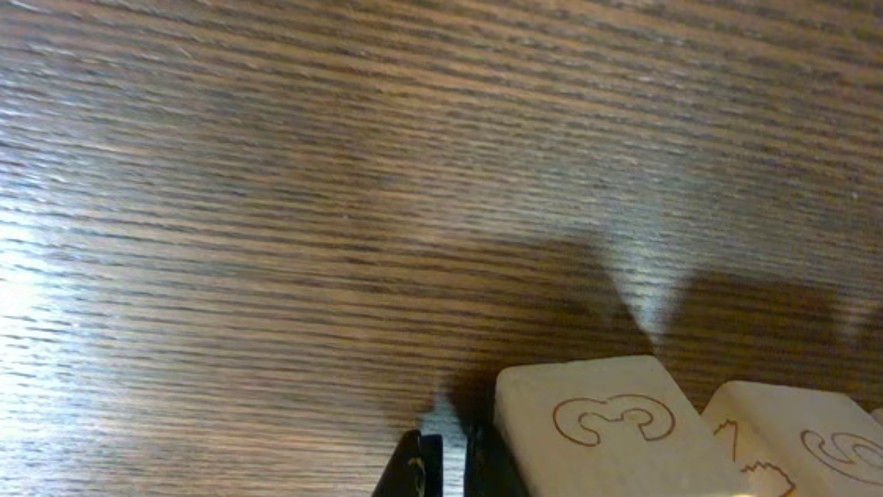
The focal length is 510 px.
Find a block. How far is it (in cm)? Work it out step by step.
Position in the image: (638, 489)
Endpoints: (514, 457), (725, 457)
Span in the image = 725 − 514 = 211 px
Actual span ≈ 3.1 cm
Depth = focal length × actual span ÷ span in the image = 510 × 3.1 ÷ 211 = 7.5 cm
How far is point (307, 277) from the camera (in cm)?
7.9
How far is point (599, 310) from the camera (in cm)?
8.7
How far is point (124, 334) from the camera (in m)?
0.081
